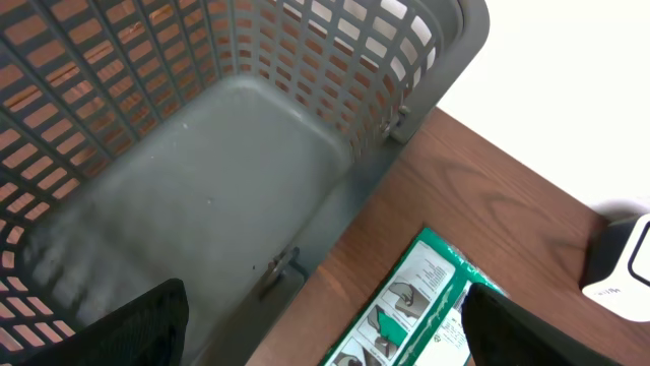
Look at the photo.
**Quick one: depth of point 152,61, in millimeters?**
360 millimeters

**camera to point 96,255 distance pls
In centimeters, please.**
38.2 centimeters

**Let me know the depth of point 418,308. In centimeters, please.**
40.6 centimeters

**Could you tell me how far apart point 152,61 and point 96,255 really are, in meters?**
0.233 meters

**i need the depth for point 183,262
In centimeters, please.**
39.5 centimeters

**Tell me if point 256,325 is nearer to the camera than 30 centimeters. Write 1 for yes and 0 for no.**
1

